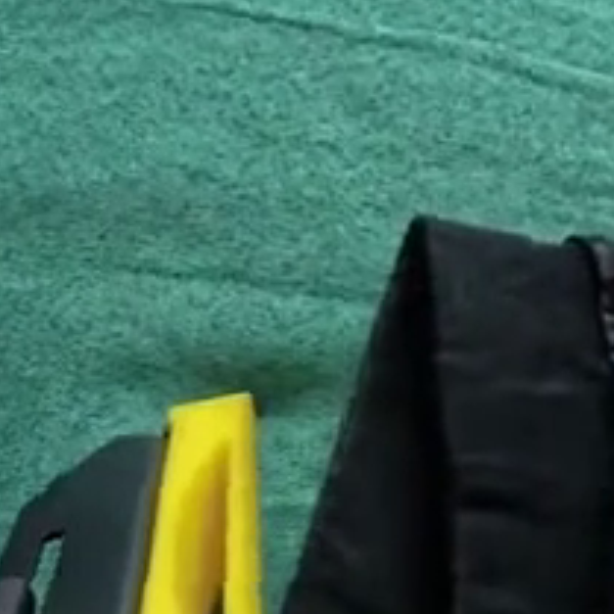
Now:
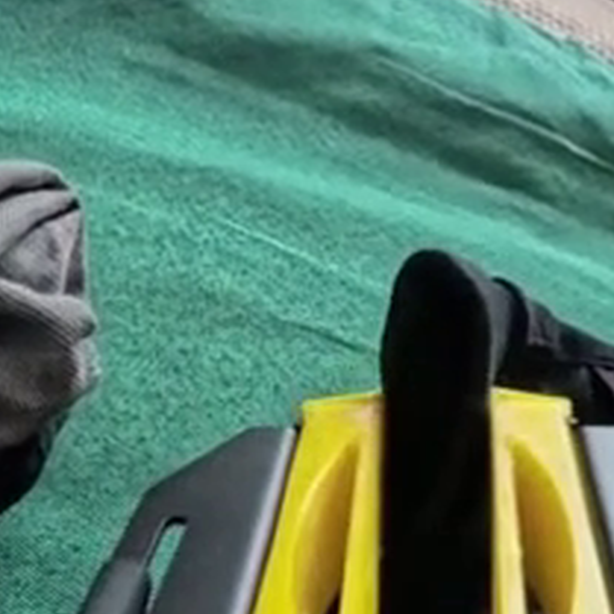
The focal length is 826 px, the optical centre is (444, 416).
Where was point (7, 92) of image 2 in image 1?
out of view
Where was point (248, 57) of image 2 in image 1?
out of view
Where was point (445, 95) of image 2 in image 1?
out of view
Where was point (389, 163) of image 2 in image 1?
out of view
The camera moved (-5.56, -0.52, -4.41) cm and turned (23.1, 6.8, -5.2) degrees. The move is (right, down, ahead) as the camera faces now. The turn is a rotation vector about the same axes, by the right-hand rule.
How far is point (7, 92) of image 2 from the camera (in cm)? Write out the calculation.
In image 1: out of view, so can't triangulate
Depth by eye ≈ 35.9 cm
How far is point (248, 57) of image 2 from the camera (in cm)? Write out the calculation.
In image 1: out of view, so can't triangulate
Depth by eye ≈ 44.9 cm
